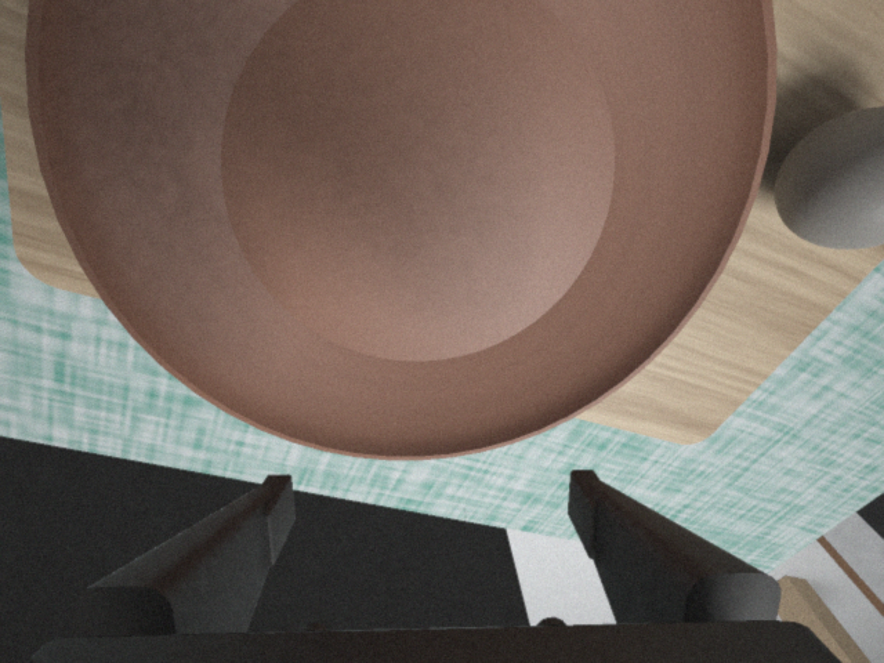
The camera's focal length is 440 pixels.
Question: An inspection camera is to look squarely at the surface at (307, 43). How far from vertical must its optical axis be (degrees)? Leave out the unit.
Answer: 0

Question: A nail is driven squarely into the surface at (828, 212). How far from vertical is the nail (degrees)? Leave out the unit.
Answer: 61

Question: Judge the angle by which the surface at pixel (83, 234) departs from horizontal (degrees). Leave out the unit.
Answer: 55

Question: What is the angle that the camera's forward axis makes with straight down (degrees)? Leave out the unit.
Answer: 34

